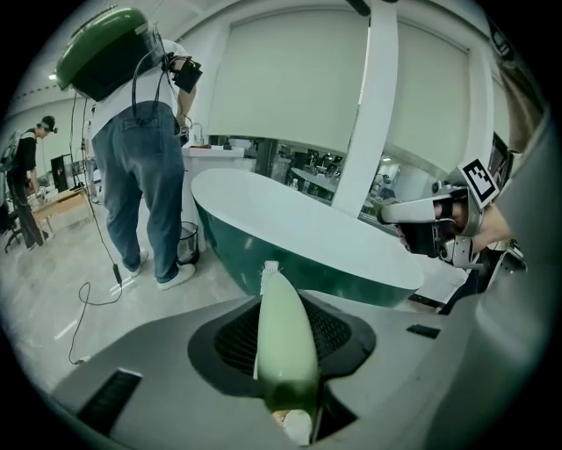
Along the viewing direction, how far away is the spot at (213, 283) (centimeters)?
80.0 centimeters.
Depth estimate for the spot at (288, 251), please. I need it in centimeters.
37.6 centimeters.
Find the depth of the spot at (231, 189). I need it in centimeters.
78.2 centimeters.
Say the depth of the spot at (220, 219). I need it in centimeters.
38.0 centimeters.
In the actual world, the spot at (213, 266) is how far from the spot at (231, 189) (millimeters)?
584 millimeters.
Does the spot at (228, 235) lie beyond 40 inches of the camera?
No.
